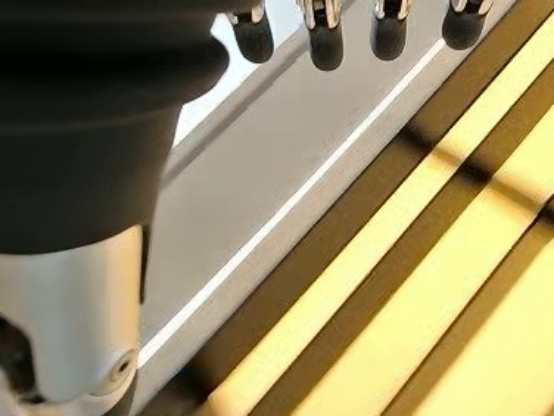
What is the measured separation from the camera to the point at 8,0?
0.050 metres

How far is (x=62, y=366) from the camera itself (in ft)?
0.234

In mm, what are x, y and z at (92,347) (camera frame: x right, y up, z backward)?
(-26, -20, -72)

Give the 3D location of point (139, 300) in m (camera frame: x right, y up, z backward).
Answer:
(-0.021, -0.014, -0.076)

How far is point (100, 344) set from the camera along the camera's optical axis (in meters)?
0.073

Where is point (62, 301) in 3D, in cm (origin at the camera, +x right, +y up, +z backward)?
(-2.8, -1.2, -6.6)

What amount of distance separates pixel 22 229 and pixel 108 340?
2.2 centimetres

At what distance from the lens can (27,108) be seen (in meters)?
0.053

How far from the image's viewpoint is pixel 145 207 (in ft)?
0.220

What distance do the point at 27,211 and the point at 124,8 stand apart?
2.7 cm

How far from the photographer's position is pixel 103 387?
0.250 feet

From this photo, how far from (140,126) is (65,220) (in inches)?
0.59

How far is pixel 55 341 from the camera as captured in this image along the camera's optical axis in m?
0.069

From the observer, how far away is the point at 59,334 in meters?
0.069

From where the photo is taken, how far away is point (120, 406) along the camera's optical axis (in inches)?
3.22

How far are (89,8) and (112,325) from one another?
44 millimetres
